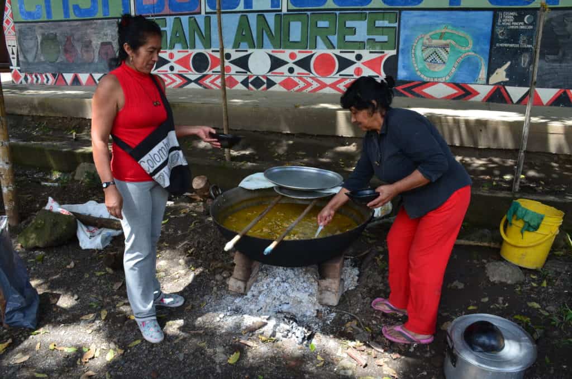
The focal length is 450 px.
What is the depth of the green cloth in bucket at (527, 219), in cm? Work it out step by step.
Opposite edges: (507, 210), (539, 227)
Actual size ≈ 29.6 cm
Size in pixels = √((539 - 507)² + (227 - 210)²) = 36 px
Distance from the camera = focal length · actual size / size in pixels = 450 · 29.6 / 36 = 370.0 cm
